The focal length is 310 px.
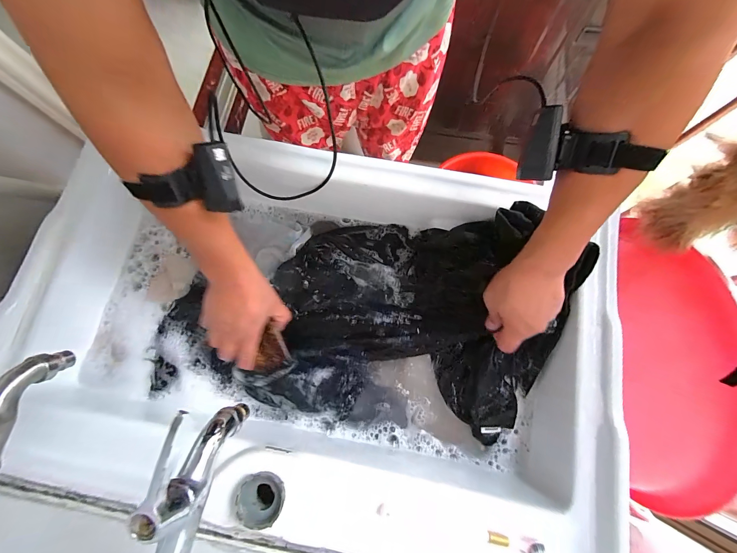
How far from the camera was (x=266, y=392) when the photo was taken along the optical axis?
17.95 inches

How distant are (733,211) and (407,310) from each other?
1.415ft

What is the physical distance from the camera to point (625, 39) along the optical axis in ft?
0.824

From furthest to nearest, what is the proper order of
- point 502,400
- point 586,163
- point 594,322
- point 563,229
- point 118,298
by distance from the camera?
1. point 118,298
2. point 502,400
3. point 594,322
4. point 563,229
5. point 586,163

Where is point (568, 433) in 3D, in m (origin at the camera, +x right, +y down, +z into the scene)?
(0.256, 0.202, 0.399)

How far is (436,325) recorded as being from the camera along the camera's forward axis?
0.490m

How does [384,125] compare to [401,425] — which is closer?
[401,425]

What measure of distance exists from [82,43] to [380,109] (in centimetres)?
46.3

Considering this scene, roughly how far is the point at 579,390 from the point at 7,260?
111.8cm

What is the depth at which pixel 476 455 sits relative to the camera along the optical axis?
1.519 feet

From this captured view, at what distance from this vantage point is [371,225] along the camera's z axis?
0.556 meters

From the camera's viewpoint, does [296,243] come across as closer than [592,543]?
No

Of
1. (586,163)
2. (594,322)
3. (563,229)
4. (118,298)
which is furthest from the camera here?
(118,298)

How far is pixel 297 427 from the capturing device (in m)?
0.467

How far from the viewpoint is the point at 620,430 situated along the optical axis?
376 millimetres

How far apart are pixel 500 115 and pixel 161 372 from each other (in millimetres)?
1149

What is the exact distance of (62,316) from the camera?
45.1 cm

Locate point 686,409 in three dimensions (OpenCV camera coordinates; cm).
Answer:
(47.0, 19.6, 46.2)

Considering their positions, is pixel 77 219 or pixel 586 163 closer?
pixel 586 163

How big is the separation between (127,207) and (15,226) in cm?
43.5

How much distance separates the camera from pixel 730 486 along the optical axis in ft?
1.329

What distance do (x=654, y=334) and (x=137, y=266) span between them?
2.835 feet

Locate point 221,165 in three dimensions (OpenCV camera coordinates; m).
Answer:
(-0.151, -0.113, 0.320)
